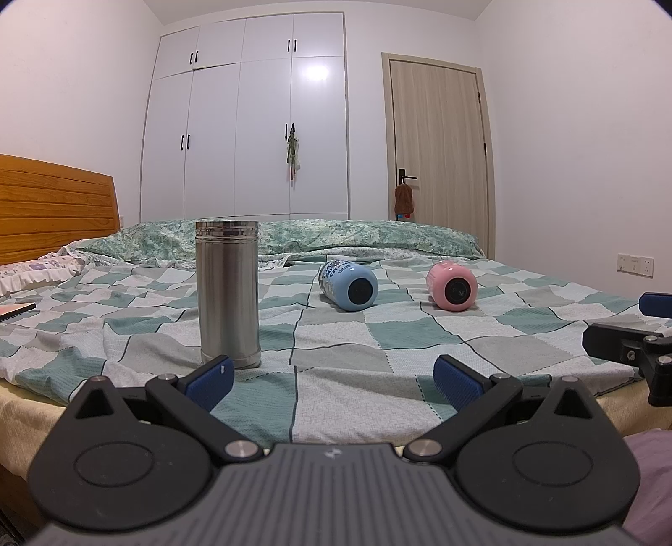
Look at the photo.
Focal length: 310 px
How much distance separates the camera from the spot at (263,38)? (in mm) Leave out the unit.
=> 2005
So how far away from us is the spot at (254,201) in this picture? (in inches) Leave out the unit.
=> 88
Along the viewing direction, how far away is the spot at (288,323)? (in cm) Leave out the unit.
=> 44
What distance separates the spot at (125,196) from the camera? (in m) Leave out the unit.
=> 1.96
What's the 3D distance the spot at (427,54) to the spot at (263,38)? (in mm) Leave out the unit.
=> 1395
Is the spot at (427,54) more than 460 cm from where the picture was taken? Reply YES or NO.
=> NO
